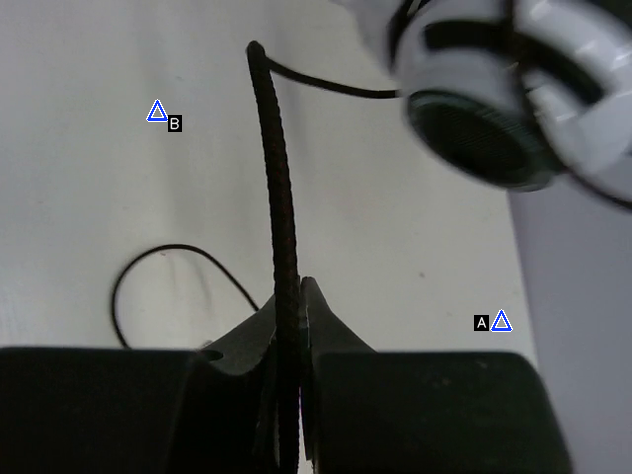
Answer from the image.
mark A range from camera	60.5 centimeters
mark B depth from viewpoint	37.8 centimeters
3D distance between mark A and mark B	56.1 centimeters
